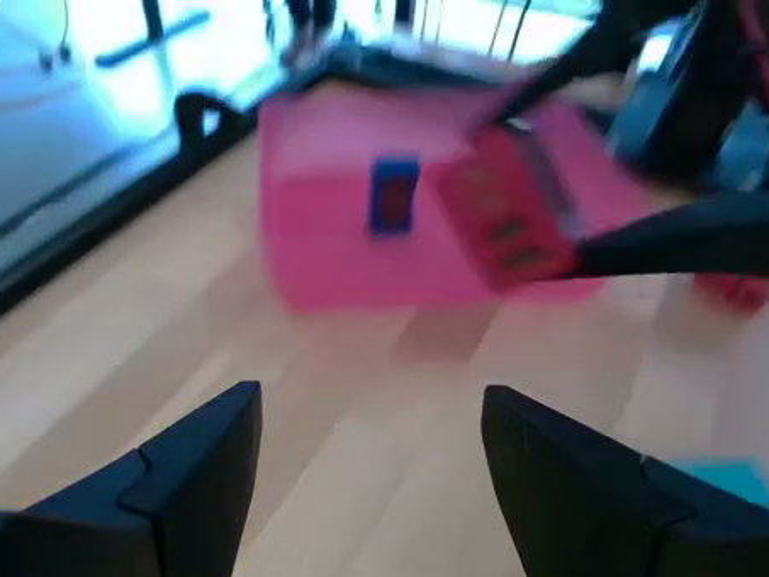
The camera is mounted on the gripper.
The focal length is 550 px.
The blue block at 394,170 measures 0.031m across.
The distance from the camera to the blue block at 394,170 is 0.390m.
